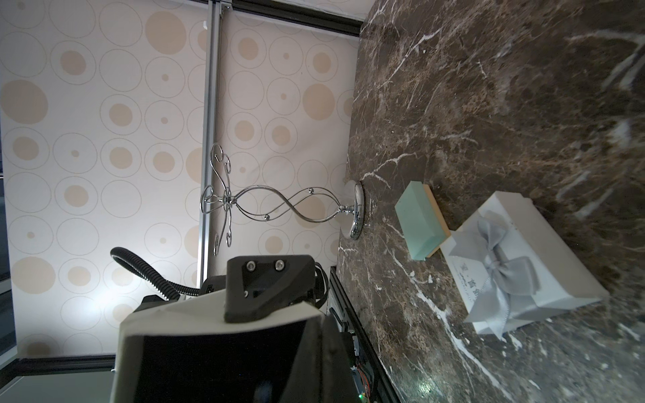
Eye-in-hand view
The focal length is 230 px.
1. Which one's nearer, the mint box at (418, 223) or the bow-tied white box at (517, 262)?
the bow-tied white box
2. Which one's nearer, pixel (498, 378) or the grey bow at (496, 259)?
the grey bow at (496, 259)
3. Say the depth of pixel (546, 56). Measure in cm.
17.5 centimetres
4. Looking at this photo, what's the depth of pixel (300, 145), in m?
0.731 metres
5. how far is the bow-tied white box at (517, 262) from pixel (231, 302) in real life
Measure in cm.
17.7 centimetres
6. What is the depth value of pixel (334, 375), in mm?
64 millimetres
